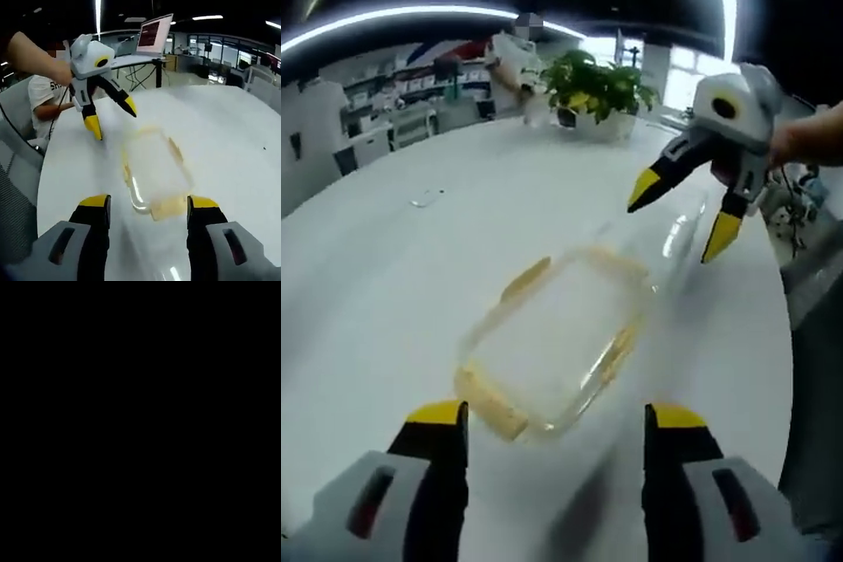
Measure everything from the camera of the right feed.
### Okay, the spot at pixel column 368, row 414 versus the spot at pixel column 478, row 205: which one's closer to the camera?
spot at pixel column 368, row 414

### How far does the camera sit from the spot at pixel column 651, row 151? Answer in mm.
699

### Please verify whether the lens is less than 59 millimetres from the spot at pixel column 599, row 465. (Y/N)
N

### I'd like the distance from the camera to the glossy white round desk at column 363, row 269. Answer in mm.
243

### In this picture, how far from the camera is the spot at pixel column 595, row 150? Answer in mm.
617

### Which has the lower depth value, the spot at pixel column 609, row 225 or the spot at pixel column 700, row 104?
spot at pixel column 700, row 104

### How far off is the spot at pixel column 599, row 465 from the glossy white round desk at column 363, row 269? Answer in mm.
333

